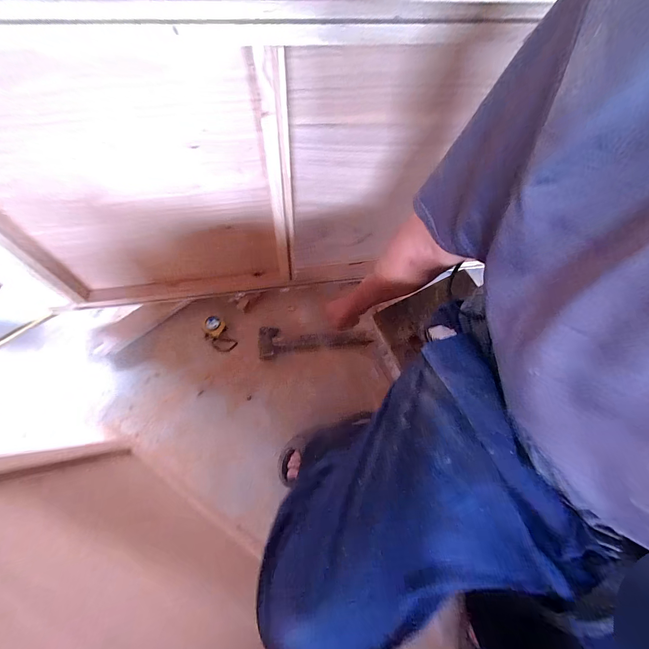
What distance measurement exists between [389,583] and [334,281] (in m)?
0.670

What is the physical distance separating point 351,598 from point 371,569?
0.028 meters

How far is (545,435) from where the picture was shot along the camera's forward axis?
0.853 feet

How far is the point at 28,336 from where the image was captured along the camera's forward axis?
2.575ft

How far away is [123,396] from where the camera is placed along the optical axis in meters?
0.753

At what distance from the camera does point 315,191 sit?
0.599 m

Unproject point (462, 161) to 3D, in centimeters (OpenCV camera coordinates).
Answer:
(11.7, -13.9, 24.9)

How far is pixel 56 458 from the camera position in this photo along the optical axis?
50.4 centimetres

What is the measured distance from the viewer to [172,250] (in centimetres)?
66.8

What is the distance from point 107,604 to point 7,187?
0.633 m

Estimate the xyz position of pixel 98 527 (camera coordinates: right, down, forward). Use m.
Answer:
(-0.354, 0.317, 0.458)

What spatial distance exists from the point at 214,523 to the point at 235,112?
80.7 centimetres

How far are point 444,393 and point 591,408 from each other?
0.126 metres

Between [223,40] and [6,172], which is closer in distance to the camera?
[223,40]

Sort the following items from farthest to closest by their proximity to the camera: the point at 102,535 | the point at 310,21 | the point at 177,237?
the point at 177,237 → the point at 102,535 → the point at 310,21

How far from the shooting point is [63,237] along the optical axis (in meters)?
0.579

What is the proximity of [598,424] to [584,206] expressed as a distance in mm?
164

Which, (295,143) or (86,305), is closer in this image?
(295,143)

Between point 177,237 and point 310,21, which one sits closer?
point 310,21

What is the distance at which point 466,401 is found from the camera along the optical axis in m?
0.310

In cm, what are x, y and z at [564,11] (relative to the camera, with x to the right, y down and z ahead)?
(12.2, -16.0, 14.9)

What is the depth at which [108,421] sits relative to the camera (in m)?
0.730

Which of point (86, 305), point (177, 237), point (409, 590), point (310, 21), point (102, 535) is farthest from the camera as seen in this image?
point (86, 305)
